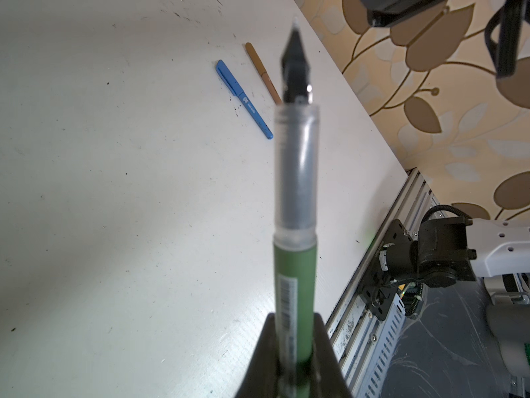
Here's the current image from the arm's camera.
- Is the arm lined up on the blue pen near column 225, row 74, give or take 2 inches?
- No.
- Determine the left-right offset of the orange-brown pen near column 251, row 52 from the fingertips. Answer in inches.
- 2.8 inches to the left.
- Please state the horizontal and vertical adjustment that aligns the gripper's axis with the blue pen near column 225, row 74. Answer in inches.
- 4.1 inches to the left, 3.7 inches up.
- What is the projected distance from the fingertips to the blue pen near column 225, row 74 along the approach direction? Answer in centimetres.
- 33.7 centimetres.
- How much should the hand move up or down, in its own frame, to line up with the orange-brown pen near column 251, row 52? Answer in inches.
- 5.1 inches up.
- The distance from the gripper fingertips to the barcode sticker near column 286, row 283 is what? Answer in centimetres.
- 4.5 centimetres.
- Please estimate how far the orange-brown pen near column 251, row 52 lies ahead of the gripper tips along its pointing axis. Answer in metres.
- 0.407 metres.
